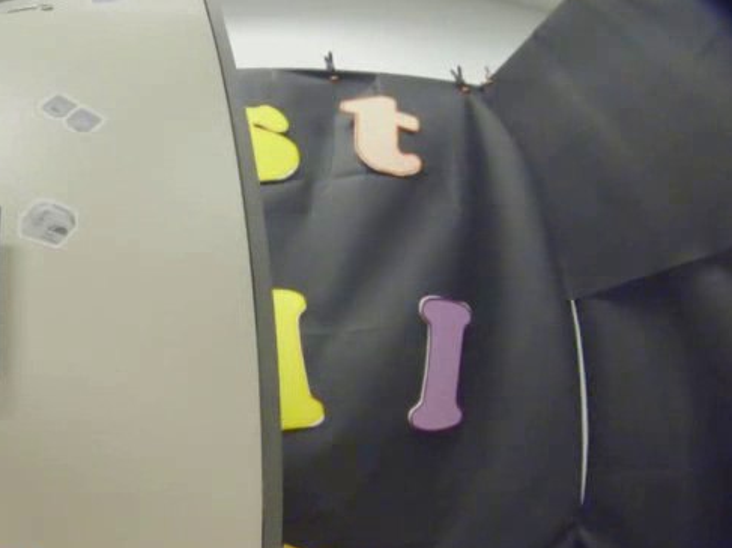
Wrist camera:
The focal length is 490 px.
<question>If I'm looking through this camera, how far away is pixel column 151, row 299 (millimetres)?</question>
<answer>343 mm</answer>
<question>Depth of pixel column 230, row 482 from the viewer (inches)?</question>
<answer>13.0 in</answer>
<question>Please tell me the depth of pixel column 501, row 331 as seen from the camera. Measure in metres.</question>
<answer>0.988 m</answer>
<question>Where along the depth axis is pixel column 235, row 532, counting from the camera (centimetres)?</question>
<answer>31.8 cm</answer>
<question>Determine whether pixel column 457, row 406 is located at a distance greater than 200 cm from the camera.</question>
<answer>no</answer>
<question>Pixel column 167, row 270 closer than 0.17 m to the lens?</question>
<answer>no</answer>
